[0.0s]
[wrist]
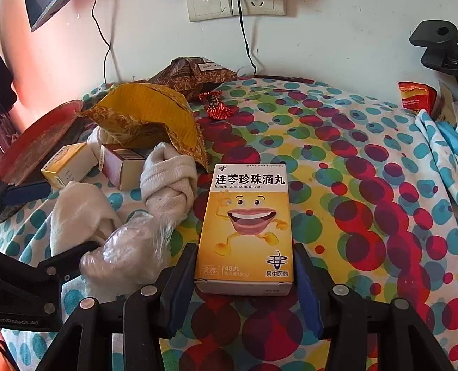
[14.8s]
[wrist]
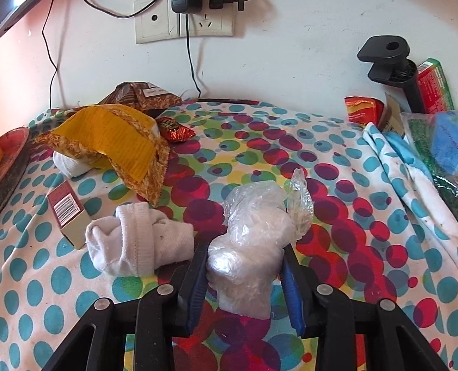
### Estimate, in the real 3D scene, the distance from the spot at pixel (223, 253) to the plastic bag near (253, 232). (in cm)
1.8 centimeters

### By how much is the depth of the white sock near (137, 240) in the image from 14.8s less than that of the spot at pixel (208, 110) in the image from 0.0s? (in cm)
13.2 centimeters

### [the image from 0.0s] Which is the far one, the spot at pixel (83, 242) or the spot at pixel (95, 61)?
The spot at pixel (95, 61)

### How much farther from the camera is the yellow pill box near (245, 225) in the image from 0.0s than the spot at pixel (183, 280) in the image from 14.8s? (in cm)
3.5 centimeters

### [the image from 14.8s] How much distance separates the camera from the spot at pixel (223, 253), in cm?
9.8 centimeters

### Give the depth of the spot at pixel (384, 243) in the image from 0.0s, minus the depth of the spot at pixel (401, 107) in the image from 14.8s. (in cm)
-13.0 centimeters

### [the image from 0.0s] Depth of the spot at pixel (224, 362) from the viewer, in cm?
9.2 centimeters

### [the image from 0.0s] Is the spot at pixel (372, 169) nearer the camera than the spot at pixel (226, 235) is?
No

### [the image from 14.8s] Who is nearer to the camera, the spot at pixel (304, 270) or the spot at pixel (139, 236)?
The spot at pixel (304, 270)

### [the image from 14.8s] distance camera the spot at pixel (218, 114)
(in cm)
30.9 centimeters

